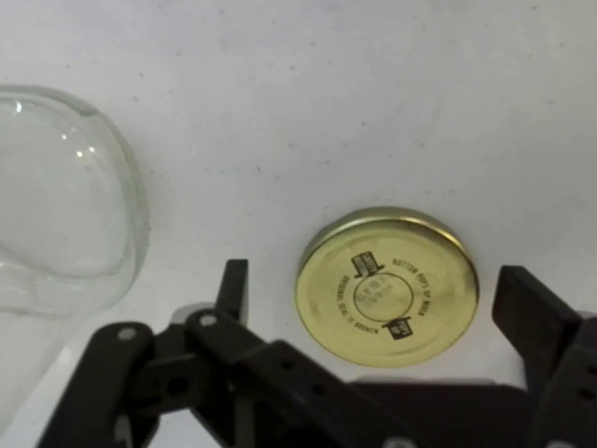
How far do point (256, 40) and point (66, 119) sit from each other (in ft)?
0.24

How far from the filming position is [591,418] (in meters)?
0.08

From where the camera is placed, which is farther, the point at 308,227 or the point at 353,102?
the point at 308,227

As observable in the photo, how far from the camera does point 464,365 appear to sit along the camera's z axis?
0.623 ft

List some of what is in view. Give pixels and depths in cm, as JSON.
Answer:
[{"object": "lid", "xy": [391, 292], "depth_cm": 16.6}]

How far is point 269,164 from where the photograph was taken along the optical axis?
0.527 feet

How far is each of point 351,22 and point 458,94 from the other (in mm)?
40

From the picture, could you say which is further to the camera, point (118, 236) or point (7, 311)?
point (7, 311)

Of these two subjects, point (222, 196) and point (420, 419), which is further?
point (222, 196)

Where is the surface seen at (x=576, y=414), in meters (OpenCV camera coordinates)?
(0.047, 0.032, 0.077)

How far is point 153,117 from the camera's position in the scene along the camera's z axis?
0.517ft

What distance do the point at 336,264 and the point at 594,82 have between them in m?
0.10

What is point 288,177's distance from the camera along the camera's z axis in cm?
16.2

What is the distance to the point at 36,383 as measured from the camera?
0.22m

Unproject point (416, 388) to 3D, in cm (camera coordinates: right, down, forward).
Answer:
(2.5, 3.4, 9.5)

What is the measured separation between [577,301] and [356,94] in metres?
0.11

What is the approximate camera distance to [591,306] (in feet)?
0.56

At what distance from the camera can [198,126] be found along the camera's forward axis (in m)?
0.16
